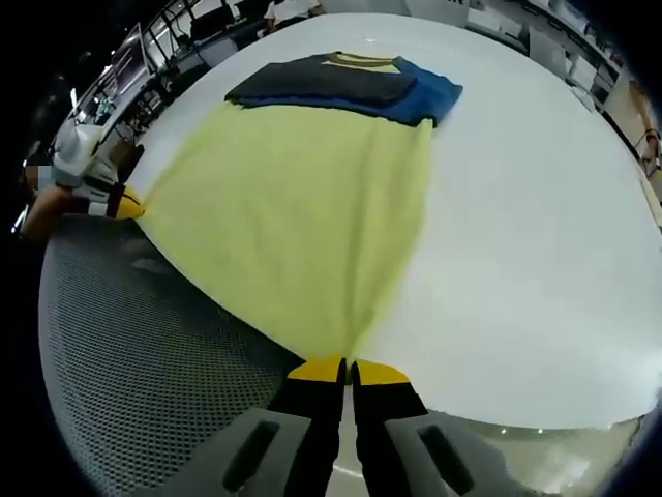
The depth of the point at (x=451, y=326) is 0.136 m.
In terms of distance to the camera, between the point at (x=286, y=90) and the point at (x=187, y=235) the larger belongs to the point at (x=286, y=90).
The camera sees the point at (x=201, y=180) at a depth of 0.209 m.
The real-world distance between the point at (x=286, y=90) and the point at (x=187, y=235) is approximately 0.232 m.
Taking depth into account, the point at (x=201, y=180) and the point at (x=358, y=107) are 0.204 m apart.
The z-distance from the camera to the point at (x=324, y=149) is 0.193 m.
The point at (x=303, y=325) sits 0.141 m from the camera.
